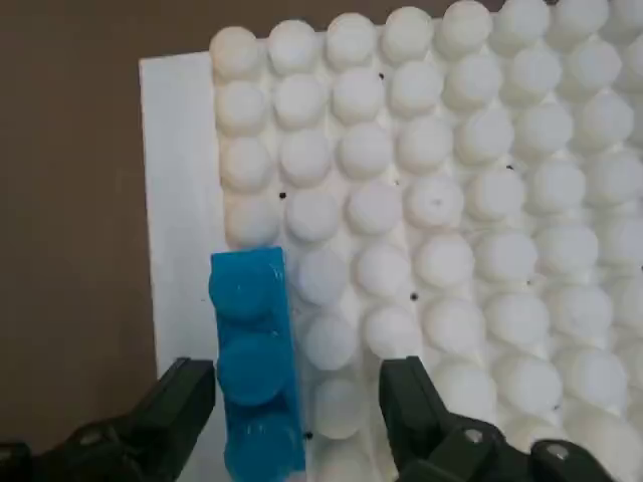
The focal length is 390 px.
[request] Does the spot at pixel [369, 261] fall at a range of less than 300 millimeters from the camera?
[reply] Yes.
[request] What's the camera depth reading for the spot at pixel [394, 173]? In millimetres, please. Roughly is fine.
[reply] Around 210 millimeters.
[request] Is the spot at pixel [509, 309] less than 100 millimeters from the camera?
[reply] No.
[request] Please report the distance between the lens and the spot at pixel [312, 90]. In millimetres, please. Roughly is fine.
[reply] Around 203 millimeters.
[request] The spot at pixel [369, 261] and the spot at pixel [624, 279]: distance? In millimetres, please. Roughly is fine.
[reply] Around 129 millimeters.
